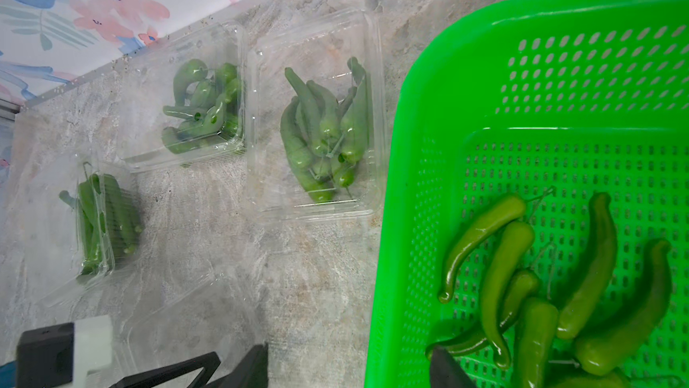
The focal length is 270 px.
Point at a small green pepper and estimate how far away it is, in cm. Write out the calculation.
Pixel: (509, 208)
Edges: (442, 282), (517, 195)
Apparent size = √((517 - 442)² + (282 - 195)²) = 115 px
Actual size ≈ 8.7 cm
Depth = focal length × actual size / apparent size = 270 × 8.7 / 115 = 20.4 cm
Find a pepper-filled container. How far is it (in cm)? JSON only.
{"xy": [317, 133], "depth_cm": 25.6}
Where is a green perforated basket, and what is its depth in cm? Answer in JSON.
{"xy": [586, 90], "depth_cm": 19.1}
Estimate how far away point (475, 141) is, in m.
0.24
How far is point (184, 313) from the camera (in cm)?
33.6
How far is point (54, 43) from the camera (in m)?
0.44
